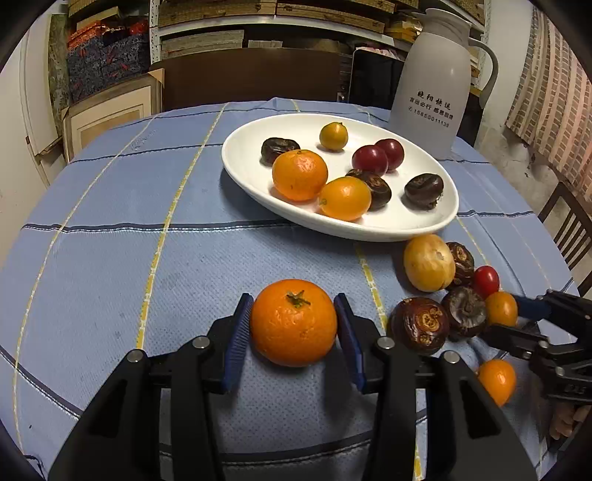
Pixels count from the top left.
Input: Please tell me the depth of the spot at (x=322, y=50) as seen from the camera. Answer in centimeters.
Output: The z-distance from the camera to the spot at (x=322, y=50) is 80.6 cm.
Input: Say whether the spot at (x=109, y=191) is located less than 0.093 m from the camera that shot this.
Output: no
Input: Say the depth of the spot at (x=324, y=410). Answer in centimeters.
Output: Looking through the camera, the spot at (x=324, y=410) is about 9.7 cm away.
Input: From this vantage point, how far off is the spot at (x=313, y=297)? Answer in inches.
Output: The spot at (x=313, y=297) is at a depth of 4.1 in.
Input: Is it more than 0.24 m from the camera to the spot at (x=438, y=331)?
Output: no
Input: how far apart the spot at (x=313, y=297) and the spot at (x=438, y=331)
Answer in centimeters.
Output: The segment joining the spot at (x=313, y=297) and the spot at (x=438, y=331) has a length of 8.2 cm.
